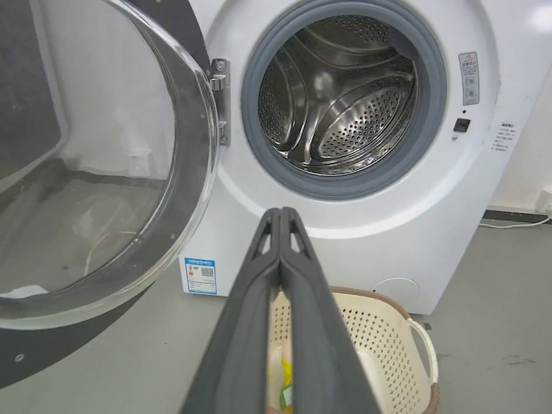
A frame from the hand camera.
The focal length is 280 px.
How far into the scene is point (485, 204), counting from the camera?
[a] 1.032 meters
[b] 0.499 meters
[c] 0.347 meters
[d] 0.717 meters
b
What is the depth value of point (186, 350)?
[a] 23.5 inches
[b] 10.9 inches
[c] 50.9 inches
a
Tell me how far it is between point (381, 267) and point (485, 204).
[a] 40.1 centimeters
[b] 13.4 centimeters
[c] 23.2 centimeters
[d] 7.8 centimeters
c
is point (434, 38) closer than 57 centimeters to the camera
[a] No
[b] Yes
b
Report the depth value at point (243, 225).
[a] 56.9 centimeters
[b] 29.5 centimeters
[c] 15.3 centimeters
a
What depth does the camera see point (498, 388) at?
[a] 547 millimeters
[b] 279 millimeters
a
